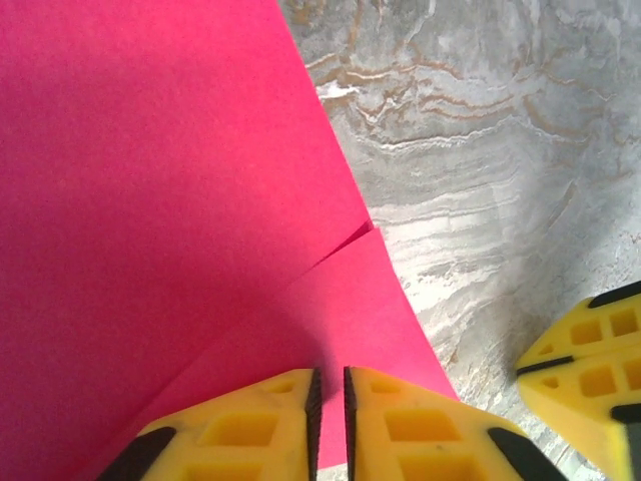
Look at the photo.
Aligning the TCP with the paper at (151, 200) requires a shift to the left.
In the gripper's camera frame, the direction toward the paper at (151, 200) is up.
